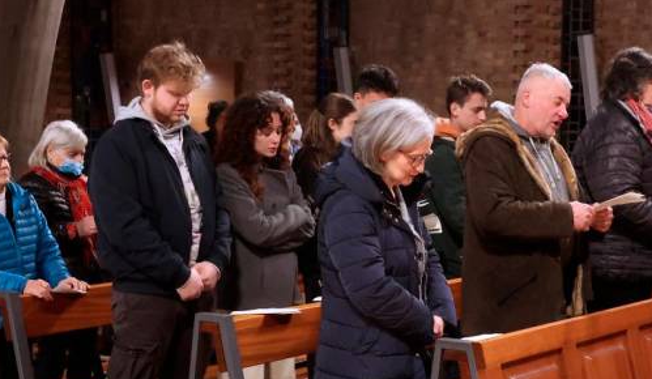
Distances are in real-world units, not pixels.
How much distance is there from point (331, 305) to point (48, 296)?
1700 millimetres

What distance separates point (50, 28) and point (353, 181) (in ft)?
17.7

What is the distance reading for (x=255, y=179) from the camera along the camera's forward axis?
5.13m

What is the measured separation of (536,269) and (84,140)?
275cm

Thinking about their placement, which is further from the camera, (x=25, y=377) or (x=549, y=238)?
(x=25, y=377)

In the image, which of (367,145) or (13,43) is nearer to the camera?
(367,145)

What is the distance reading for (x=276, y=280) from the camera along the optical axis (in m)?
5.23

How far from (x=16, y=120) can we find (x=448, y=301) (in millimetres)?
5258

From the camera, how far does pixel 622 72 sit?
5.06 m

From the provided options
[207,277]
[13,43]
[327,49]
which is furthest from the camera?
[327,49]

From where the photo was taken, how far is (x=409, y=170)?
393 cm

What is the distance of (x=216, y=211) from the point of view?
4.89 m

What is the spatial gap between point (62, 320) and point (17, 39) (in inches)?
148

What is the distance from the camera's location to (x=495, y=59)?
42.5 ft

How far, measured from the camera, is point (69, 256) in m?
6.31

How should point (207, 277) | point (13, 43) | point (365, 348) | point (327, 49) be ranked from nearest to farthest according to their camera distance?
point (365, 348) < point (207, 277) < point (13, 43) < point (327, 49)

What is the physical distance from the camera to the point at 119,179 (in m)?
4.54

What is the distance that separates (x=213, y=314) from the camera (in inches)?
172

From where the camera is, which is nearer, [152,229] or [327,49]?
[152,229]

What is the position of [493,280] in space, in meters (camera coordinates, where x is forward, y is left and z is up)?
(4.32, -0.60, -0.32)

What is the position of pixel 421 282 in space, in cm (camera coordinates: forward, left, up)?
(408, -32, -31)

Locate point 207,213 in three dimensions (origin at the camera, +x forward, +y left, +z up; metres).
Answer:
(4.80, 0.46, -0.10)

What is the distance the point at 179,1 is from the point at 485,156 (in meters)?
12.2
